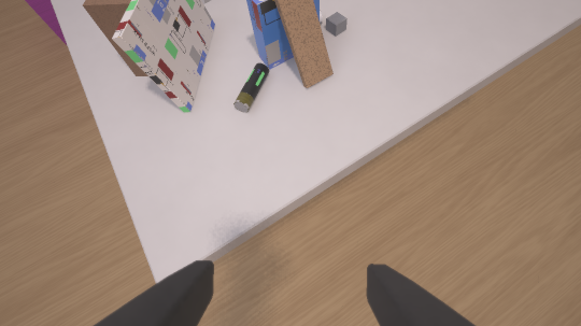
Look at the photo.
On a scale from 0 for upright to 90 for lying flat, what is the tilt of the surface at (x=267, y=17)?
~0 deg
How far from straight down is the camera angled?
~28 deg
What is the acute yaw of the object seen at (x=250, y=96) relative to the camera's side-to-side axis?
~69 deg
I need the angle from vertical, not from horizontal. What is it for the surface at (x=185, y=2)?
~11 deg
